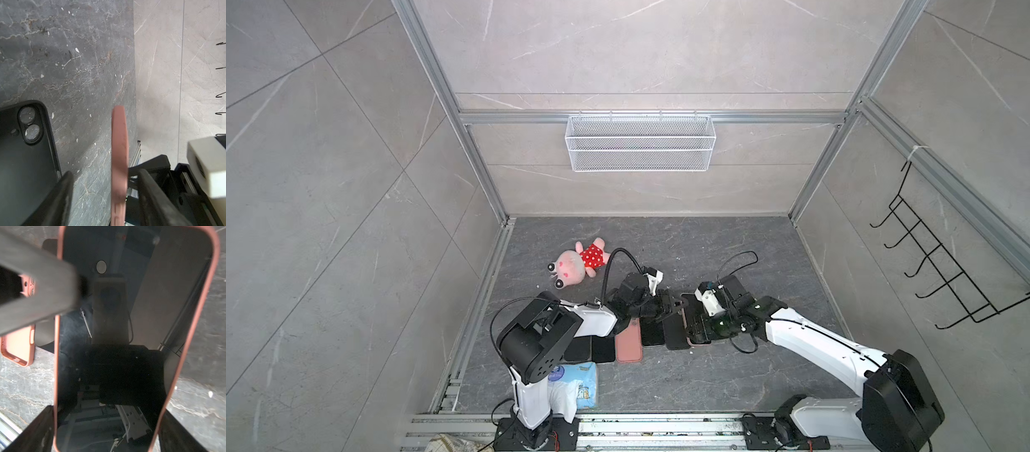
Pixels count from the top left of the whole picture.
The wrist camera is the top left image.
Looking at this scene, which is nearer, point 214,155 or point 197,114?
point 214,155

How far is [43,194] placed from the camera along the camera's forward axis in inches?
5.58

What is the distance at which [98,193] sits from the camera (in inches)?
10.48

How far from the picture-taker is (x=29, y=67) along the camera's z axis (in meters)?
0.12

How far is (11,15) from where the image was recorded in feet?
0.34

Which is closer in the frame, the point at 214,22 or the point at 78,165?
the point at 78,165

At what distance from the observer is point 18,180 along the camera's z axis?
0.12 meters

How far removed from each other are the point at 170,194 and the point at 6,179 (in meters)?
0.18

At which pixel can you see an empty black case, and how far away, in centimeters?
(0, 156), 10.1 centimeters

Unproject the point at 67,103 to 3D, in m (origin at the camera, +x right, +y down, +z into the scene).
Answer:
(-0.064, -0.012, 0.173)

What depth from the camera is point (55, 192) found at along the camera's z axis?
0.07m

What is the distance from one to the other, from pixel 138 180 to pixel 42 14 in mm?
181

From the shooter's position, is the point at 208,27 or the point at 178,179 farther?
the point at 208,27

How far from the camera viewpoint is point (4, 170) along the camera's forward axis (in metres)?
0.10

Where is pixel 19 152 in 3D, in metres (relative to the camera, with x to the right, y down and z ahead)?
(-0.088, 0.034, 0.115)

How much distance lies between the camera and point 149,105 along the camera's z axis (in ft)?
2.03

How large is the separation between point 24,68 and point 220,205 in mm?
206

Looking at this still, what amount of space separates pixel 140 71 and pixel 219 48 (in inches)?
11.28
